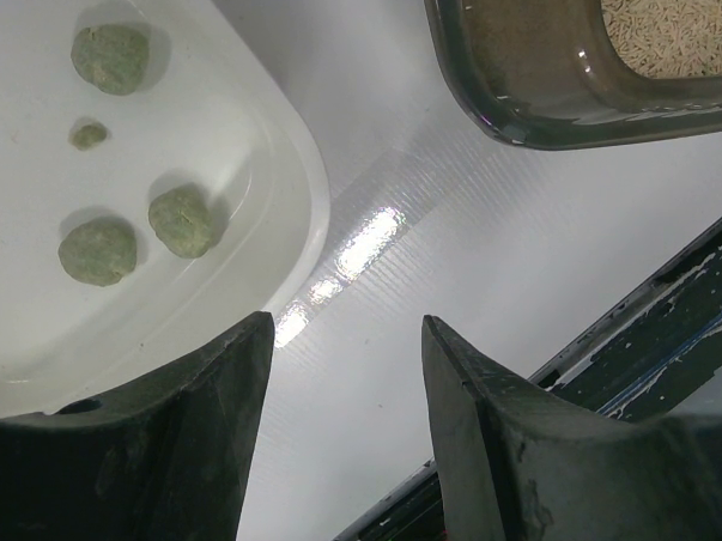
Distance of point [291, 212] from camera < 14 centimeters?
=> nope
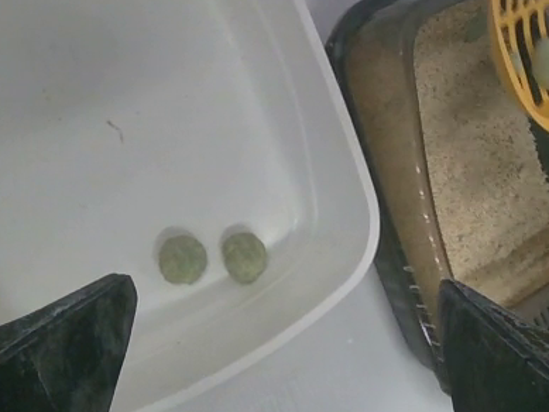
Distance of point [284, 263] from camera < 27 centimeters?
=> nope
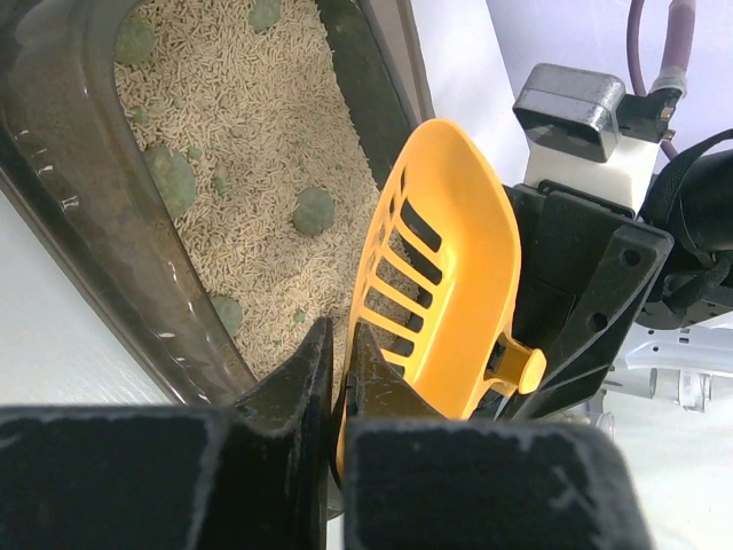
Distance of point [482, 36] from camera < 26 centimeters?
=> nope
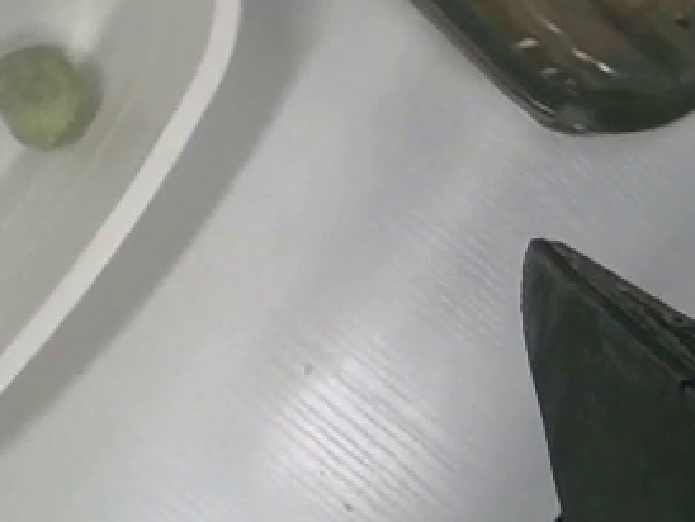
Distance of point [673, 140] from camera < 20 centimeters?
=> nope
